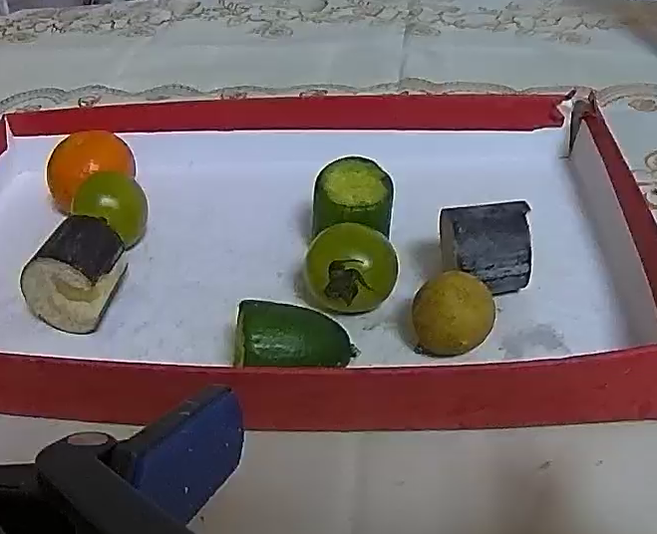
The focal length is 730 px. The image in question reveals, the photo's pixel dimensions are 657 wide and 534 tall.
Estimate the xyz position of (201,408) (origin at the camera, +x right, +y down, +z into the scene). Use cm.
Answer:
(-2.2, 2.3, 12.2)

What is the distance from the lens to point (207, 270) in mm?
313

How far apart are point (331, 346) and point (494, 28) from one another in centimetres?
41.3

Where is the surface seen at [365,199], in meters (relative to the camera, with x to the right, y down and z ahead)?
(0.014, -0.026, 0.293)

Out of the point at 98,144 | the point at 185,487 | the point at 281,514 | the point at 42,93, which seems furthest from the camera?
the point at 42,93

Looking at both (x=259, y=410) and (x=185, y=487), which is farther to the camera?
(x=259, y=410)

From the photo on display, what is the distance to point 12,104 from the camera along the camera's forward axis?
1.620ft

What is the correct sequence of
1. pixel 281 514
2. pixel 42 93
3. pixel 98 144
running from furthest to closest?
pixel 42 93 → pixel 98 144 → pixel 281 514

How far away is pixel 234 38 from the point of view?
22.25 inches

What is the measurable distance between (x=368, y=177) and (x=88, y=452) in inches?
8.74

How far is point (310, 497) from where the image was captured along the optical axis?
218 mm

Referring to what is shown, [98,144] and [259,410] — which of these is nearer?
[259,410]

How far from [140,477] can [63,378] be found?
14.1 cm

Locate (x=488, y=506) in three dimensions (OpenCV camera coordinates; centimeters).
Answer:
(4.5, 7.2, 21.0)

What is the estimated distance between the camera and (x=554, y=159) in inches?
14.45

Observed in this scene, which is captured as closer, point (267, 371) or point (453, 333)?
point (267, 371)

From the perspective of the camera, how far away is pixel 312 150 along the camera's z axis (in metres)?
0.378

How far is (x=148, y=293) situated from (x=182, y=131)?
0.372 feet

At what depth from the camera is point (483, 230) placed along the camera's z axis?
0.879ft

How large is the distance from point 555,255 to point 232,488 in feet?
0.553

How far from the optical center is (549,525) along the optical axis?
0.201 m

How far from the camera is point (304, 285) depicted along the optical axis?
0.992 feet

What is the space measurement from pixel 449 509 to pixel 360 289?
88 millimetres
